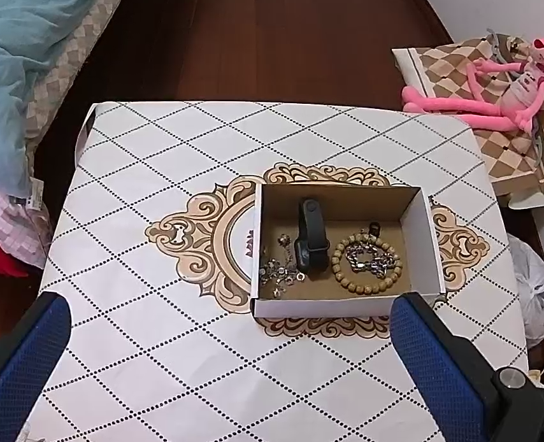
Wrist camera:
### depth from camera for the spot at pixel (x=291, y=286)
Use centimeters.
41.6

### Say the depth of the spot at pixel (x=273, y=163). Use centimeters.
49.3

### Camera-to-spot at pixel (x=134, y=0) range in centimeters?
144.0

